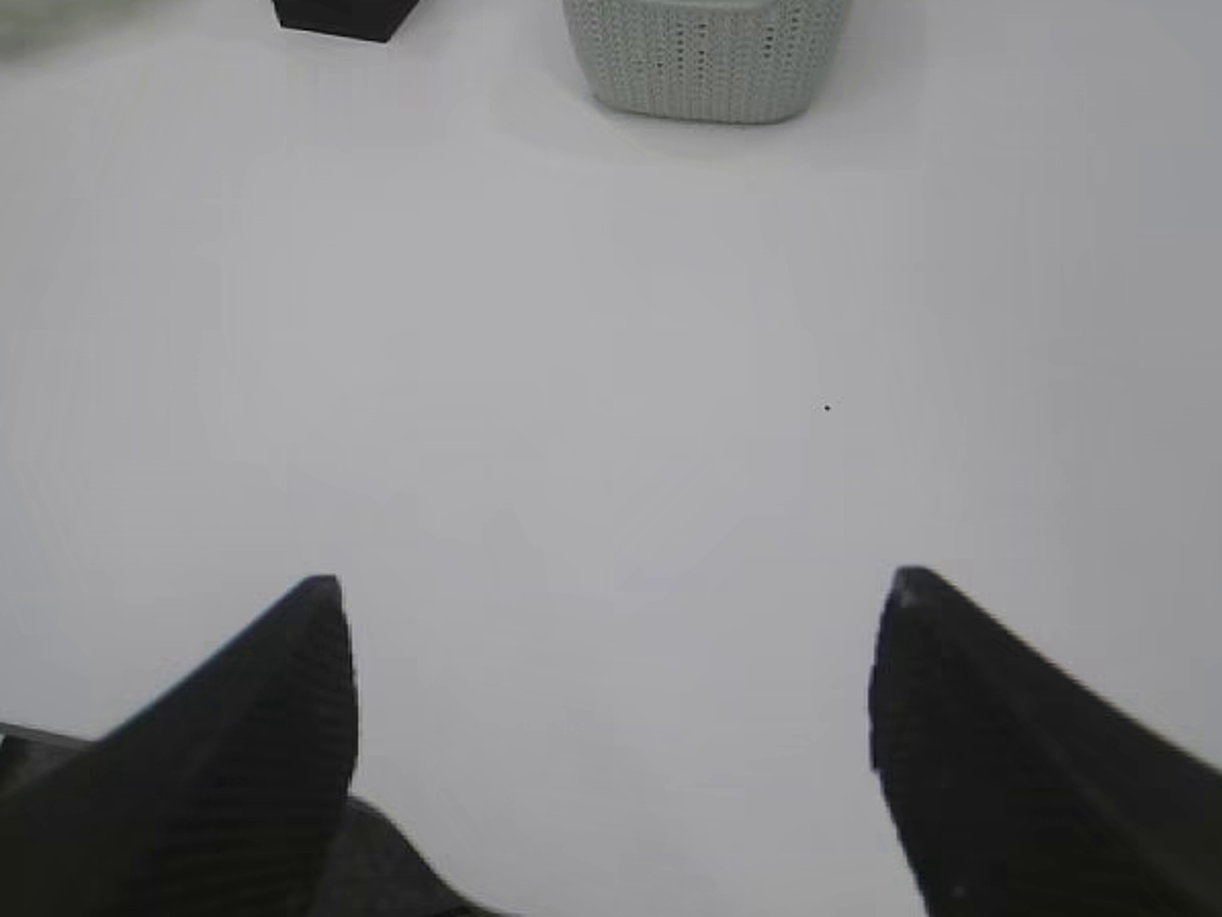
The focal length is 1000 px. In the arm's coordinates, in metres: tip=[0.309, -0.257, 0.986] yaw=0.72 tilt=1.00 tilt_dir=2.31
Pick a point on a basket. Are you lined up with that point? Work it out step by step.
Basket: at (709, 19)
Where the gripper would land if it went straight down: (613, 868)
Error right in the image ≈ 0.049 m
Error up in the image ≈ 0.355 m
Image right, in the arm's axes = (cos(yaw), sin(yaw)) = (cos(0.72), sin(0.72)) = (0.752, 0.659)
Image up, in the arm's axes = (-sin(yaw), cos(yaw)) = (-0.659, 0.752)
Move = error right × image right + error up × image up = 0.049 × (0.752, 0.659) + 0.355 × (-0.659, 0.752) = (-0.197, 0.299) m
Goal = tip + move = (0.309, -0.257) + (-0.197, 0.299) = (0.112, 0.042) m
Distance to move = √((-0.197)² + 0.299²) = 0.358 m
Lined up (within 0.02 m)? 0.358 ≥ 0.02, so no
